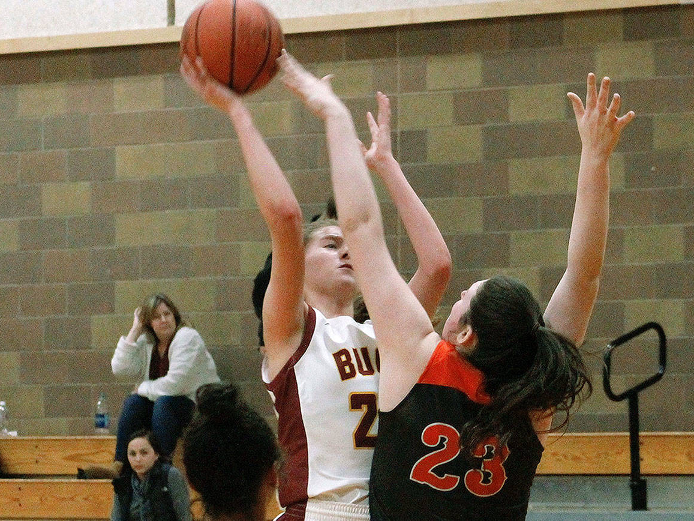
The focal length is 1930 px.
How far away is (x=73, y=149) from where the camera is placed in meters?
14.2

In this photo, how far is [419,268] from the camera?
5.04m

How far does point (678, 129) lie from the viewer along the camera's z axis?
40.9 feet

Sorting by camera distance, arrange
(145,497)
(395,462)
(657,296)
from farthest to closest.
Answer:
(657,296), (145,497), (395,462)

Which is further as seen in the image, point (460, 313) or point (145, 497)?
point (145, 497)

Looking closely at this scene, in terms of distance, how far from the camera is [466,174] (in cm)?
1298

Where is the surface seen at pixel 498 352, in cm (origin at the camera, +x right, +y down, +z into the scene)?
(32, 19, 402)

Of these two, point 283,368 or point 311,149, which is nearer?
point 283,368

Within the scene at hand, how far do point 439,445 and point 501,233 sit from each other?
897cm

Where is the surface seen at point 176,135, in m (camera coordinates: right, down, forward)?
(-1.23, -0.90, 13.88)

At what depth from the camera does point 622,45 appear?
12680 millimetres

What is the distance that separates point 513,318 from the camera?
13.1 ft

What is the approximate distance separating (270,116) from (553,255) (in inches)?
92.8

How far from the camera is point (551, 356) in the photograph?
13.0 feet

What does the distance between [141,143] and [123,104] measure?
0.34 meters

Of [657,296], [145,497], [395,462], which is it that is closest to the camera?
[395,462]

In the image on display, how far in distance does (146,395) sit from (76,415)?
1.90 meters

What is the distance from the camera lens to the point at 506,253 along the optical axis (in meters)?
12.8

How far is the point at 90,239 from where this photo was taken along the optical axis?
1412 cm

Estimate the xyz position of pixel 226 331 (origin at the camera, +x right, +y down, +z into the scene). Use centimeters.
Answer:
(-85, 50, 1360)

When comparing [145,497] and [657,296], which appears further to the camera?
[657,296]

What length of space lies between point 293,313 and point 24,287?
10.1 metres

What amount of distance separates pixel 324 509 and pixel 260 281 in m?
5.19
